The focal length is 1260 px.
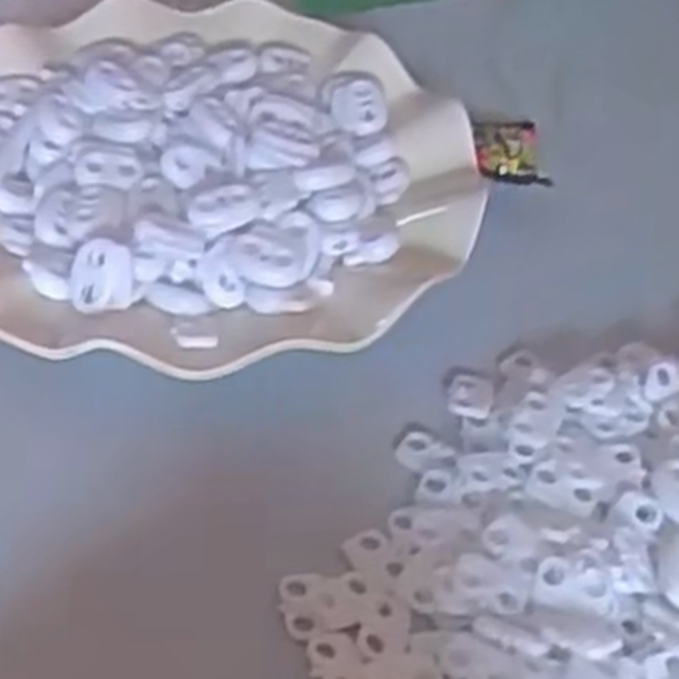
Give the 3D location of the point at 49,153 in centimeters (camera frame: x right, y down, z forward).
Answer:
(-9.3, -6.0, 39.5)

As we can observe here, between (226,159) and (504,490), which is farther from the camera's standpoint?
(226,159)

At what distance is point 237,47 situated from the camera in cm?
43.8

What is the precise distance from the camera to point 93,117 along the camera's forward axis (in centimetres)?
39.8

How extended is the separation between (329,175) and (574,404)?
0.10 m

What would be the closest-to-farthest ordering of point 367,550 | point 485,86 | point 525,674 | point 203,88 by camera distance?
point 525,674
point 367,550
point 203,88
point 485,86

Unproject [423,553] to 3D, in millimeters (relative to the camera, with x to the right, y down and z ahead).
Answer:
(21, 53, 318)

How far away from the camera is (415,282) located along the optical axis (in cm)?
36.4

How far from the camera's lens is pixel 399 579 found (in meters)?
0.31

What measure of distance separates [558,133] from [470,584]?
20.7 cm

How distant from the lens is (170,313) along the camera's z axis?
358 millimetres

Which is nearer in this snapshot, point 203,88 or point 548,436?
point 548,436

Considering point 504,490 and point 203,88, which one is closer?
point 504,490

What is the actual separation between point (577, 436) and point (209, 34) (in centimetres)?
20.5

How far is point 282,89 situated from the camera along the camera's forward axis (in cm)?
41.9

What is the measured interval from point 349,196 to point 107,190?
0.242 ft

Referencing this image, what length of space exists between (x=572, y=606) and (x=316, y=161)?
15.9cm

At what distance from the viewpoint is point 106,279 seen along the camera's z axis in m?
0.35

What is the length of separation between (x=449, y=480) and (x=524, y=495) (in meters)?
0.02

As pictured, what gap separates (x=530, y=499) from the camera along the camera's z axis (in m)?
0.33

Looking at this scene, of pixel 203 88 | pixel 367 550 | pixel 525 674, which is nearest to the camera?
pixel 525 674

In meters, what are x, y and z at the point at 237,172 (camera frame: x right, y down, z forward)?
(-0.032, -0.052, 0.386)

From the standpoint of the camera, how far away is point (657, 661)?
295 millimetres
